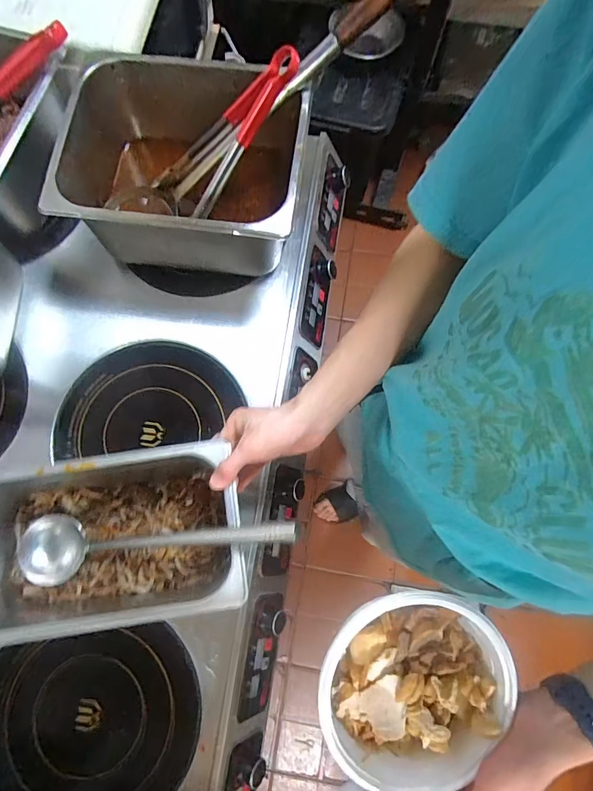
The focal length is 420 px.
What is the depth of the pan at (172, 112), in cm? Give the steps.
Endpoints: (50, 157), (298, 184)
Actual size ≈ 36.3 cm
Size in pixels = √((298 − 50)² + (184 − 157)²) = 249 px
Distance from the camera = focal length × actual size ÷ size in pixels = 420 × 36.3 ÷ 249 = 61.2 cm
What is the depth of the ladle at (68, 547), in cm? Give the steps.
Endpoints: (17, 541), (296, 539)
Actual size ≈ 31.3 cm
Size in pixels = √((296 − 17)² + (541 − 539)²) = 279 px
Distance from the camera = focal length × actual size ÷ size in pixels = 420 × 31.3 ÷ 279 = 47.1 cm
